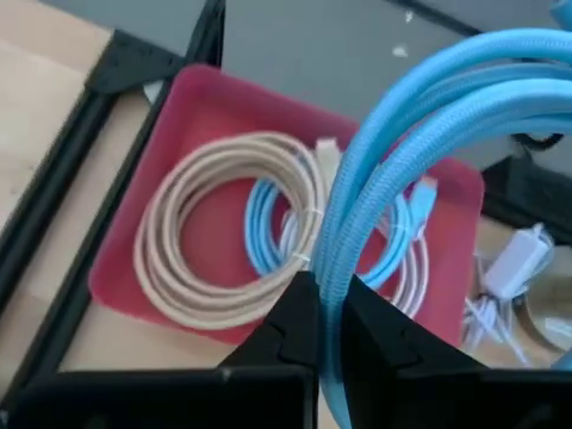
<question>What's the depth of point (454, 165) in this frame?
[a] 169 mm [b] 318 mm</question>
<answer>b</answer>
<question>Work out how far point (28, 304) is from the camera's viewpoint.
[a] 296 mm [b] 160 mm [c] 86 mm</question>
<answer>a</answer>
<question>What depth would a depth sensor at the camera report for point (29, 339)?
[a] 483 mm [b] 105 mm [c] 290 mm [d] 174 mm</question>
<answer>c</answer>
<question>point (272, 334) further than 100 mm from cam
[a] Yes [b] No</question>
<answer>b</answer>
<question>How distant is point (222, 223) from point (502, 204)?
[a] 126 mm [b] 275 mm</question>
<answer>b</answer>
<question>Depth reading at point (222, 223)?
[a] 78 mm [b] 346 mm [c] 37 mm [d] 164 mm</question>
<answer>b</answer>
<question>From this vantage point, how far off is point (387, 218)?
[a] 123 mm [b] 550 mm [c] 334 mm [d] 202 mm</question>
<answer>c</answer>
